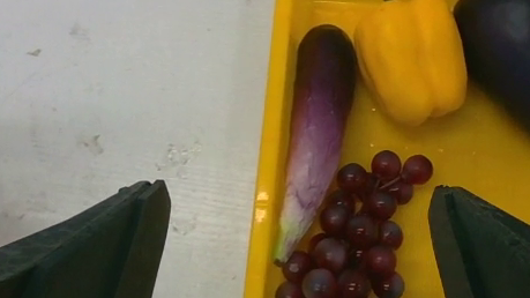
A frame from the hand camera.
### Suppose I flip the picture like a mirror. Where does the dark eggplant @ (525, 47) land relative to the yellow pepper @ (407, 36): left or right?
left

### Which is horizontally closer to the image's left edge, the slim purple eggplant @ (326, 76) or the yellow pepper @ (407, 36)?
the slim purple eggplant

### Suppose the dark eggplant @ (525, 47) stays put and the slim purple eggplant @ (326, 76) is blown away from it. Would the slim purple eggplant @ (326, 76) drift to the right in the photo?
no

